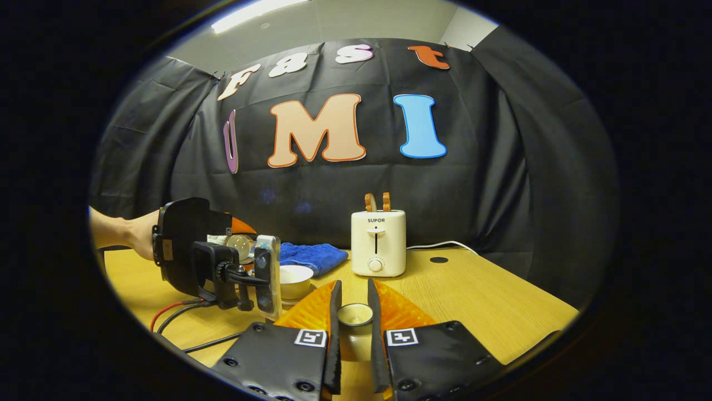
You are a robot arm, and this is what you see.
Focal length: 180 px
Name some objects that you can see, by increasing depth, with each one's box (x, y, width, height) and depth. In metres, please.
- white bowl: [280, 265, 34, 34], 0.243 m
- white toaster: [351, 210, 55, 67], 0.371 m
- blue towel: [280, 242, 68, 35], 0.415 m
- colorful letter cutout: [393, 94, 54, 64], 0.547 m
- colorful letter cutout: [268, 94, 98, 74], 0.570 m
- colorful letter cutout: [223, 110, 15, 64], 0.587 m

